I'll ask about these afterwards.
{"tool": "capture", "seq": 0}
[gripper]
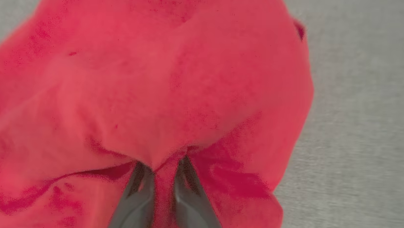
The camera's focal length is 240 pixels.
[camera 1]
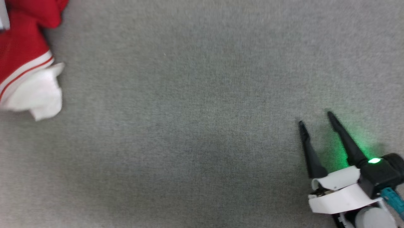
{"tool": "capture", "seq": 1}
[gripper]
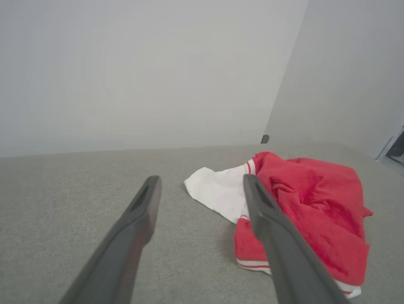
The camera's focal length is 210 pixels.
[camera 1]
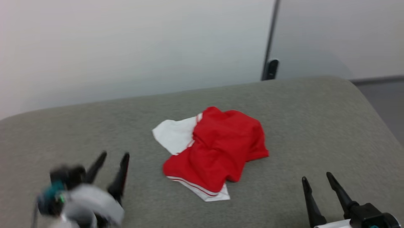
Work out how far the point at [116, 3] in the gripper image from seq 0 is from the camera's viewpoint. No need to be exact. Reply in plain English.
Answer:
The camera depth at the point at [116, 3] in the gripper image from seq 0 is 13 cm.
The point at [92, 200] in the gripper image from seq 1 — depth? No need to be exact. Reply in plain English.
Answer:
The point at [92, 200] in the gripper image from seq 1 lies at roughly 29 cm from the camera.
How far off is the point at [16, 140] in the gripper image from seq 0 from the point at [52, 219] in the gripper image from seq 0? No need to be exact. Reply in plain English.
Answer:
The distance separating the point at [52, 219] in the gripper image from seq 0 and the point at [16, 140] in the gripper image from seq 0 is roughly 5 cm.
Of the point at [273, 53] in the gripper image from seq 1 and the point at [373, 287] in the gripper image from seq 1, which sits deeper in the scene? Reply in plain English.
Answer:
Of the point at [273, 53] in the gripper image from seq 1 and the point at [373, 287] in the gripper image from seq 1, the more remote from the camera is the point at [273, 53] in the gripper image from seq 1.
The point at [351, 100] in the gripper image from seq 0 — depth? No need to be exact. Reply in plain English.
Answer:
The point at [351, 100] in the gripper image from seq 0 lies at roughly 15 cm from the camera.
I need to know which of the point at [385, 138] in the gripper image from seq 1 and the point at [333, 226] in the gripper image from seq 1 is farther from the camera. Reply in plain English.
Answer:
Given the point at [385, 138] in the gripper image from seq 1 and the point at [333, 226] in the gripper image from seq 1, the farther one from the lens is the point at [385, 138] in the gripper image from seq 1.
